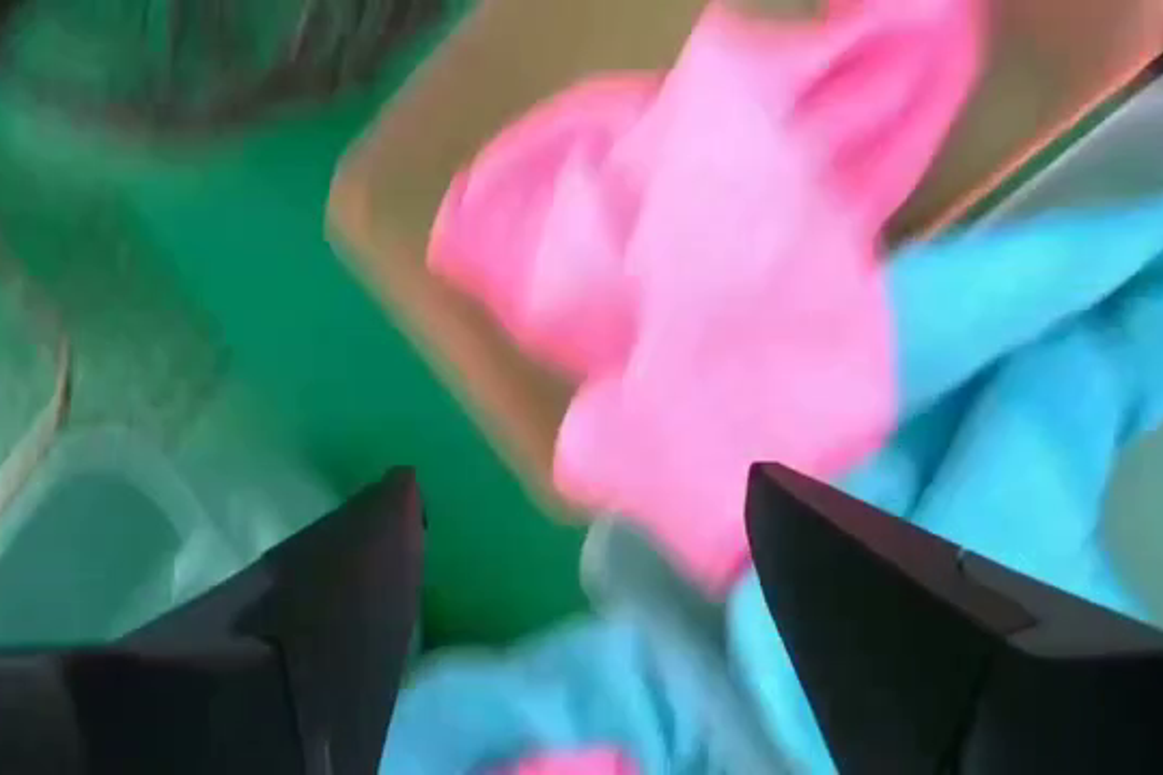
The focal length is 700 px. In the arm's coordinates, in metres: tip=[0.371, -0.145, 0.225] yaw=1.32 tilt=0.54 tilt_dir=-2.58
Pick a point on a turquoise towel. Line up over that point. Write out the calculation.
Turquoise towel: at (1047, 304)
Spot straight below the gripper: (697, 452)
Offset right in the image ≈ 0.095 m
Offset up in the image ≈ 0.043 m
Image right, in the arm's axes = (cos(yaw), sin(yaw)) = (cos(1.32), sin(1.32)) = (0.248, 0.969)
Image up, in the arm's axes = (-sin(yaw), cos(yaw)) = (-0.969, 0.248)
Move = offset right · image right + offset up · image up = 0.095 · (0.248, 0.969) + 0.043 · (-0.969, 0.248) = (-0.018, 0.103) m
Target = tip + move = (0.371, -0.145) + (-0.018, 0.103) = (0.353, -0.042) m
Length of the move = √((-0.018)² + 0.103²) = 0.105 m
Lined up before the move (within 0.02 m)? 0.105 ≥ 0.02, so no
